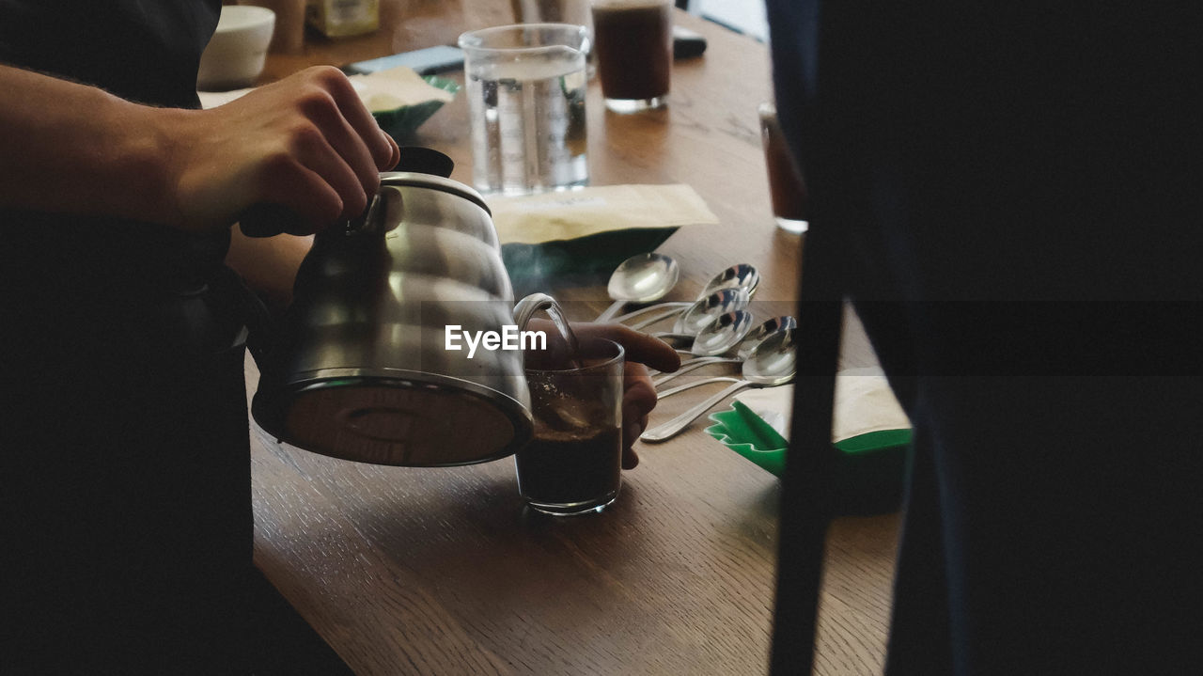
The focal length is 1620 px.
range to the glass of iced coffee at (574, 430): 84.5 cm
closest between the point at (493, 580) and the stainless steel kettle: The stainless steel kettle
the silver spoon at (755, 375) distance from viewpoint: 98.5 cm
depth reading for the point at (846, 556): 80.4 cm
the point at (9, 160) distance from lens: 74.1 cm
the point at (293, 561) depth (from camera): 83.7 cm
